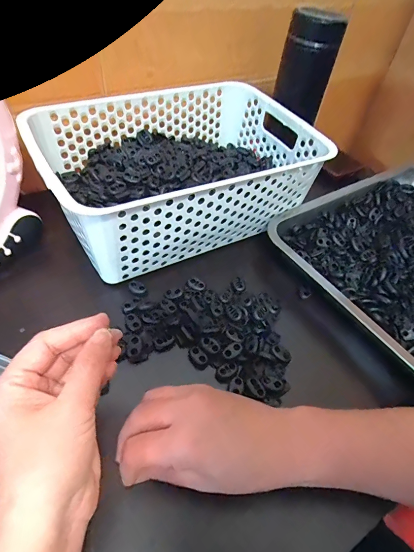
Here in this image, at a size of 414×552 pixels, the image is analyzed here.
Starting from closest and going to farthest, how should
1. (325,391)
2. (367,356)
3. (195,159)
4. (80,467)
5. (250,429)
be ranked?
(80,467), (250,429), (367,356), (325,391), (195,159)

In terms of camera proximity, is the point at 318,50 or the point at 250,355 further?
the point at 318,50

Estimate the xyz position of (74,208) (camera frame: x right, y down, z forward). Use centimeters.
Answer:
(-11.2, -5.7, 28.5)

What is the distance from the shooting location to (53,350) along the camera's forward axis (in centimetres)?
21.8

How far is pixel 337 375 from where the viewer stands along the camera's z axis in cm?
38.9

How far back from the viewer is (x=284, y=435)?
22.4 centimetres

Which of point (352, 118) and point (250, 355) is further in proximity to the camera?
point (352, 118)

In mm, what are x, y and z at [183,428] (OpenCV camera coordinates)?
(-15, 98, 217)

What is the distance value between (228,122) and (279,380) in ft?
1.364

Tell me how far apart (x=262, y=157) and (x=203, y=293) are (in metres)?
0.267

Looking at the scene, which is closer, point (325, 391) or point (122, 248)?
point (122, 248)

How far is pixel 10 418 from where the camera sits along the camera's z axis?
187mm

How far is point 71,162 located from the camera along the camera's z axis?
17.99 inches

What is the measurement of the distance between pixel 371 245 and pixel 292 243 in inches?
3.97

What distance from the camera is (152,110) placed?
0.475 metres

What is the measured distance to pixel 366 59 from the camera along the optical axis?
0.977 metres

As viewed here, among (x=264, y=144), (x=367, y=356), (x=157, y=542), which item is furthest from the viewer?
(x=264, y=144)

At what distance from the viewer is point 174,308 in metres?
0.354

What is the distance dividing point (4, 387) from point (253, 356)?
0.207 m

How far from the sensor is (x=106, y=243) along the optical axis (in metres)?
0.319

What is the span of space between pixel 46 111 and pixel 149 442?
0.394 m

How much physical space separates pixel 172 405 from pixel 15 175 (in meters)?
0.298

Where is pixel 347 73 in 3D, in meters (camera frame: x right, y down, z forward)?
(0.451, -0.650, 1.089)
